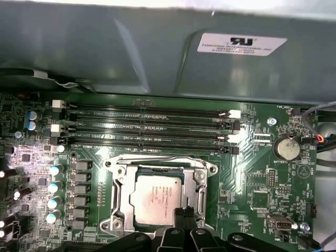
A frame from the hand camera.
Prompt: Check whether the coin battery located at [287, 147] measures more than 1.2 centimetres from side to side. Answer yes or no.
Response: yes

Prompt: Give me the depth of the coin battery located at [287, 147]. Say it as you would aloud.
Response: eighteen centimetres

